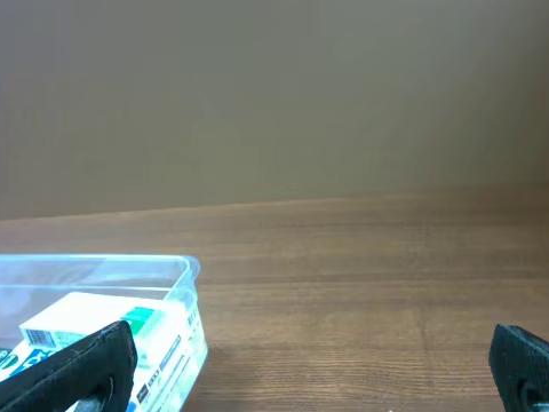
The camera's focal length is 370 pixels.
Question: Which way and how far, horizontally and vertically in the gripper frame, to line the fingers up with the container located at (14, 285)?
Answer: 28.7 cm to the left / 13.8 cm down

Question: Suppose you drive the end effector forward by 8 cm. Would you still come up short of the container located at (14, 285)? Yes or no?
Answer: yes

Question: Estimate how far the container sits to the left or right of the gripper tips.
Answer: 28.7 cm to the left

